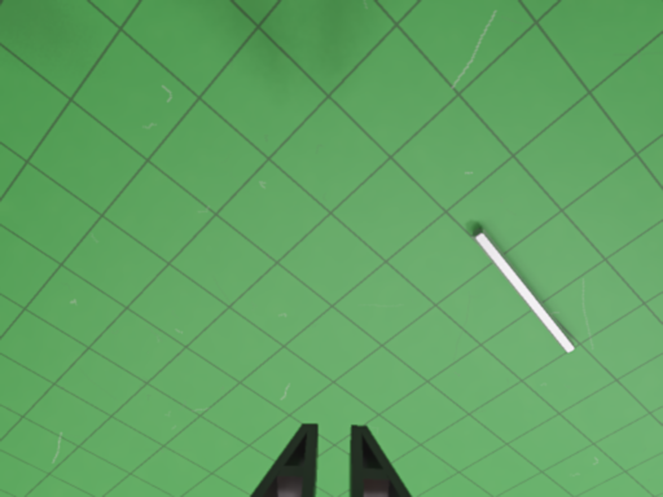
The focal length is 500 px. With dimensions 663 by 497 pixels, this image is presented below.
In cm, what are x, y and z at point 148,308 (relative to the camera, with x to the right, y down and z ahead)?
(-6.4, 2.1, 17.6)

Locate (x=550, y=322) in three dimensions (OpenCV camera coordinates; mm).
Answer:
(75, 25, 173)

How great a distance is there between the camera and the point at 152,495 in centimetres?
22.8

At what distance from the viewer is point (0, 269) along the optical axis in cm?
16.8

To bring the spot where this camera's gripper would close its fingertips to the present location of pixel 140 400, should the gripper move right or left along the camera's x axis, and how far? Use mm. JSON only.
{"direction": "left", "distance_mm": 75}

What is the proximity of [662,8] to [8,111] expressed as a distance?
0.176 m

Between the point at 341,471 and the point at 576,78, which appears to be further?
the point at 341,471

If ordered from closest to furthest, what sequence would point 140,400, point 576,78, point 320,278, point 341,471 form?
point 576,78, point 320,278, point 140,400, point 341,471

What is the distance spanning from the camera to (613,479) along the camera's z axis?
0.220 meters

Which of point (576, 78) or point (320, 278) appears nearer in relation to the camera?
point (576, 78)

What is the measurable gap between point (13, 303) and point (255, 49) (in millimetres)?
122

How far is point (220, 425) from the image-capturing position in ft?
0.671

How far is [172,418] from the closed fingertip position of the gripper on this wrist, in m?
0.126

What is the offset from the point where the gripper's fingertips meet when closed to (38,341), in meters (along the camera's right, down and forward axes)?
(-0.107, -0.004, 0.084)

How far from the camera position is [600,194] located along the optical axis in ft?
0.503

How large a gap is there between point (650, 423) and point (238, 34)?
0.690 ft

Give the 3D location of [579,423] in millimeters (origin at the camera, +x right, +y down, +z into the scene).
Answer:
(100, 71, 203)

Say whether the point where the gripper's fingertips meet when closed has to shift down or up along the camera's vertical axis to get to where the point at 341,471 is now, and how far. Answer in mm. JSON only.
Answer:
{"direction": "down", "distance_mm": 59}

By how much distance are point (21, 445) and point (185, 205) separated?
5.51 inches

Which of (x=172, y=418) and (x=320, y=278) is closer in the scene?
(x=320, y=278)

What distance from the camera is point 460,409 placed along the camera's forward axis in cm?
19.9

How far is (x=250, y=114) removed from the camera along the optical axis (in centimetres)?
14.2

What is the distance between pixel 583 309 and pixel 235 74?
13.8 centimetres

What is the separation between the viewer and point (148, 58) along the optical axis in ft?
0.441

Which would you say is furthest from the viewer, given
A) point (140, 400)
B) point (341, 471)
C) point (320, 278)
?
point (341, 471)

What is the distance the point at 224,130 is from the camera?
0.144 metres

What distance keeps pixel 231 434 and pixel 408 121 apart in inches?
5.68
